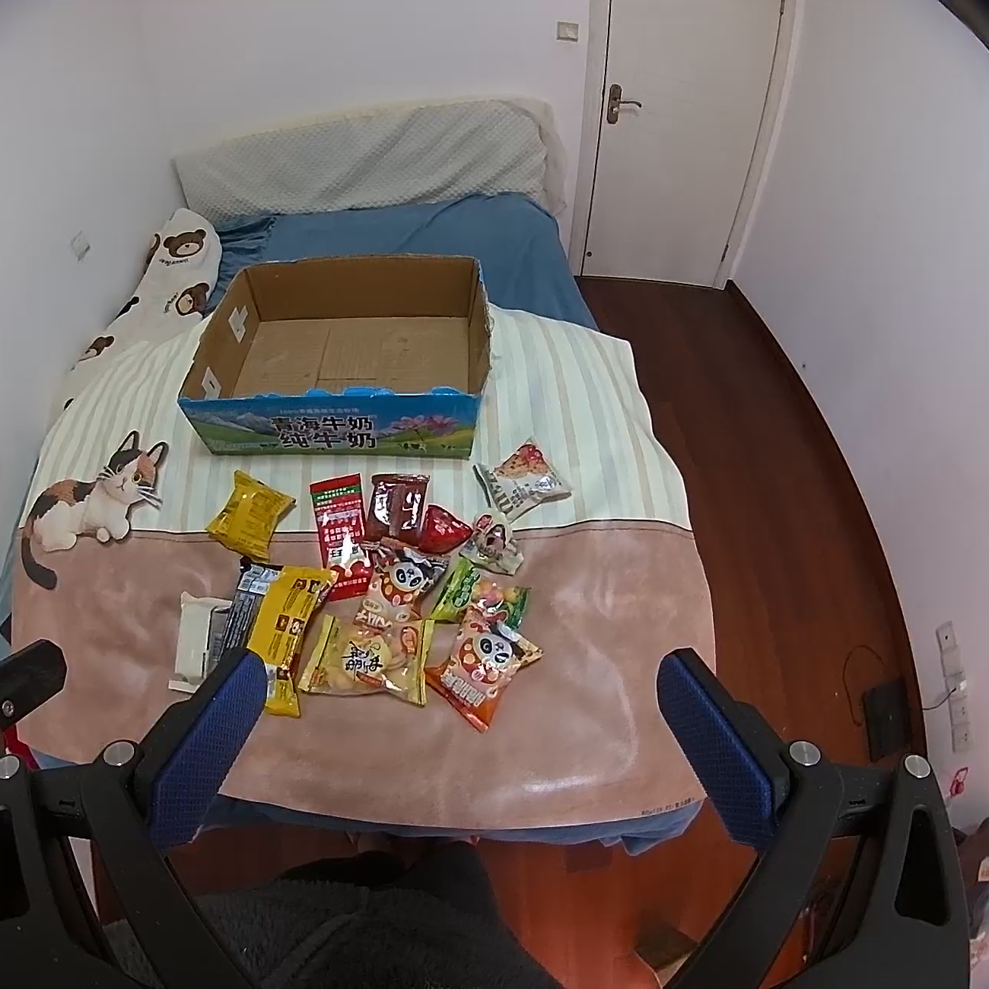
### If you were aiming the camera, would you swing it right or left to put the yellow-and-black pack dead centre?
left

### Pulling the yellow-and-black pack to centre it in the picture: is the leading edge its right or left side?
right

